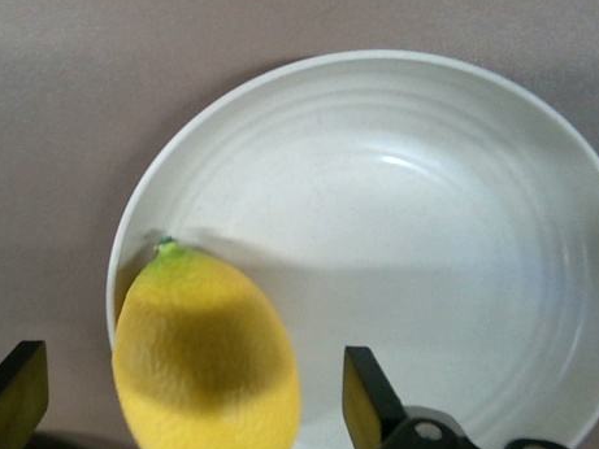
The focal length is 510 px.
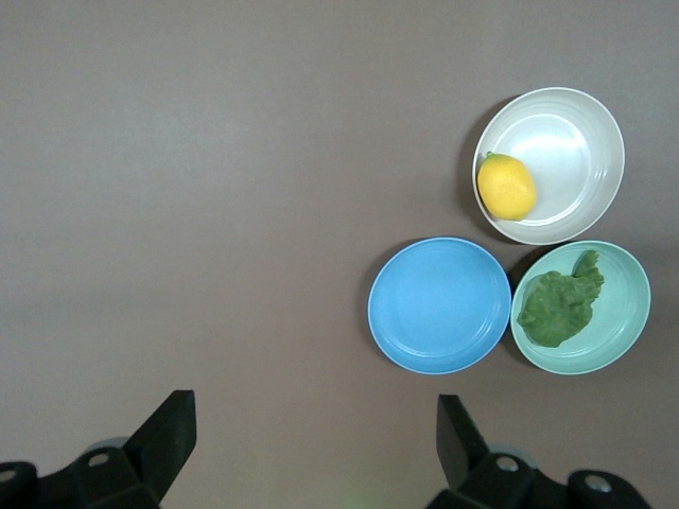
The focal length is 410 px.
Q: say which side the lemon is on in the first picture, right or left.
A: left
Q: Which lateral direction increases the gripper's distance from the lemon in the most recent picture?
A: left
